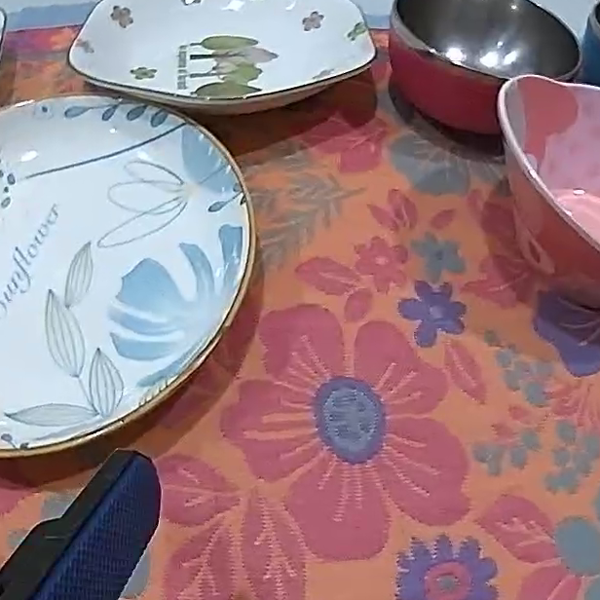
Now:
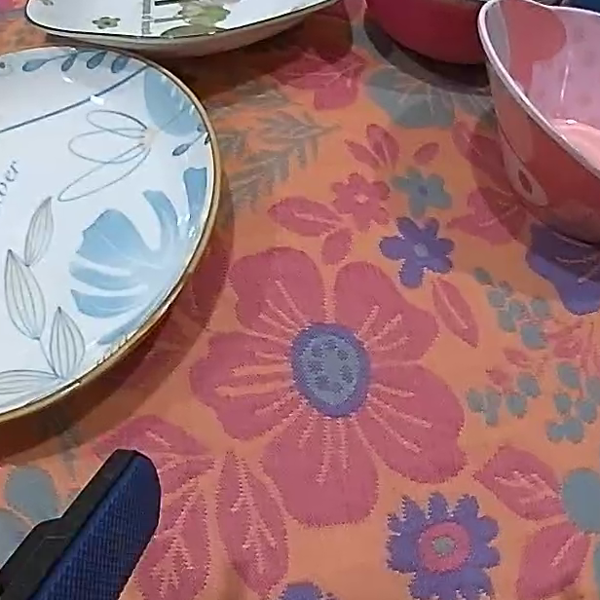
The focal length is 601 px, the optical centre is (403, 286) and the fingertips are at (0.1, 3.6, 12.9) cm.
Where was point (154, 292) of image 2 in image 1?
[190, 341]
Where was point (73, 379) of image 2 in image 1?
[113, 418]
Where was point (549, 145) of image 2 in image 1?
[556, 220]
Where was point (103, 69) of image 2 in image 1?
[143, 122]
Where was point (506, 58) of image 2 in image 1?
[522, 136]
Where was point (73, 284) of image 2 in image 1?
[112, 327]
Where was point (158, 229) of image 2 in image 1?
[193, 281]
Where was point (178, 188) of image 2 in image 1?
[214, 243]
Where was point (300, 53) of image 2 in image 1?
[327, 116]
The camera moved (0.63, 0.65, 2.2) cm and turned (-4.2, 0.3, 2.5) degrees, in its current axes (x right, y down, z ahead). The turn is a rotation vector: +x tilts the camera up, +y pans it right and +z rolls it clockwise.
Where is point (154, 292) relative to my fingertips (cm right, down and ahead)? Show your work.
In image 1: (190, 341)
Lens distortion: too large to triangulate
Depth by eye ≈ 20.7 cm
Right of the camera ≈ -9.1 cm
Down from the camera ≈ 0.2 cm
From the fingertips = (right, down, depth) - fingertips = (-9.1, 0.2, 20.7) - (0.1, 3.6, 12.9) = (-9.2, -3.4, 7.8) cm
Between the fingers? no
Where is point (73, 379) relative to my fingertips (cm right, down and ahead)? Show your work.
In image 1: (113, 418)
Lens distortion: too large to triangulate
Depth by eye ≈ 17.0 cm
Right of the camera ≈ -10.6 cm
Down from the camera ≈ 3.0 cm
From the fingertips = (right, down, depth) - fingertips = (-10.6, 3.0, 17.0) - (0.1, 3.6, 12.9) = (-10.7, -0.6, 4.1) cm
Between the fingers? no
